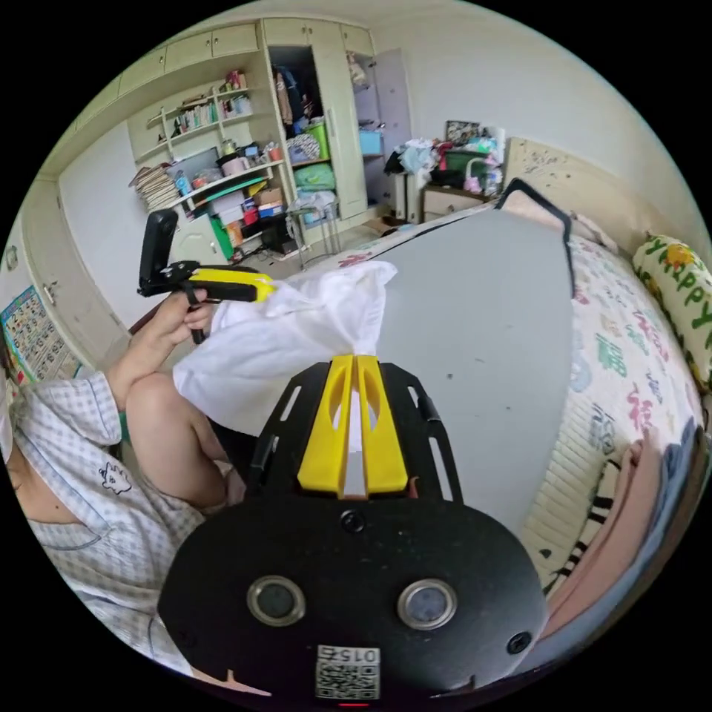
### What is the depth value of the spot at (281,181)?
roughly 1.52 m

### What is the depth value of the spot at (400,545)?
roughly 0.04 m

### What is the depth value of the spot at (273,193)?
roughly 1.59 m

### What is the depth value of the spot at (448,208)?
roughly 1.45 m

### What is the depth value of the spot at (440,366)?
roughly 0.28 m

